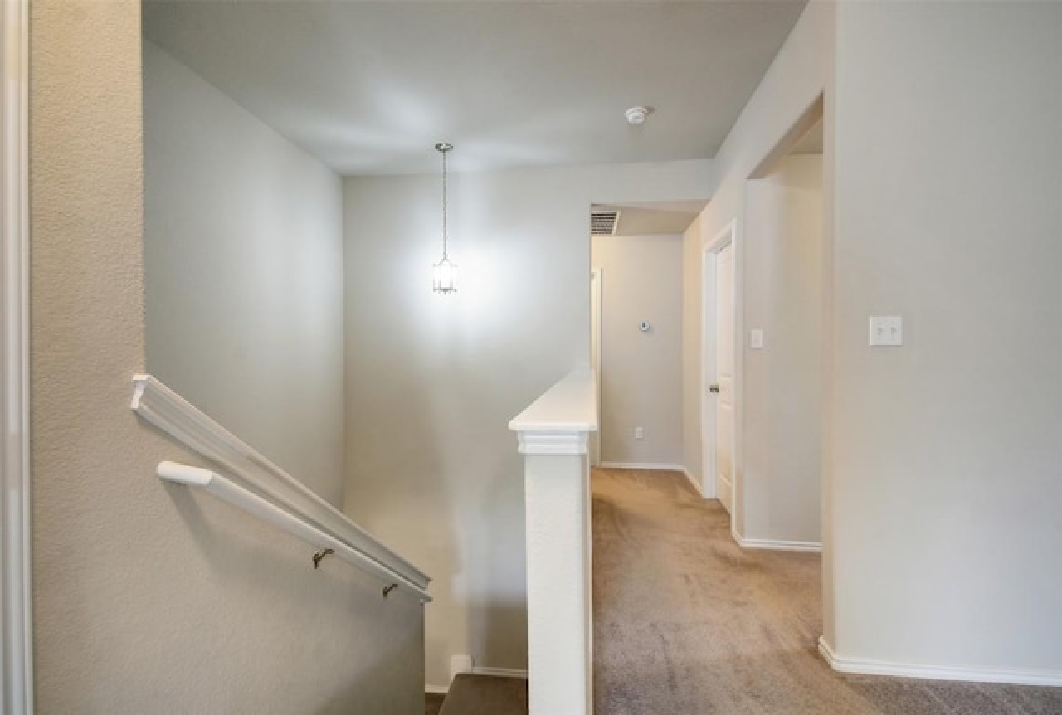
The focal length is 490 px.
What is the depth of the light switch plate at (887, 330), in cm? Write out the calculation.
Edge pixels: (868, 330), (902, 330)
Physical size ≈ 11.9 cm
Size in pixels = 902 - 868 = 34 px
Depth = focal length × physical size / size in pixels = 490 × 11.9 / 34 = 171.5 cm
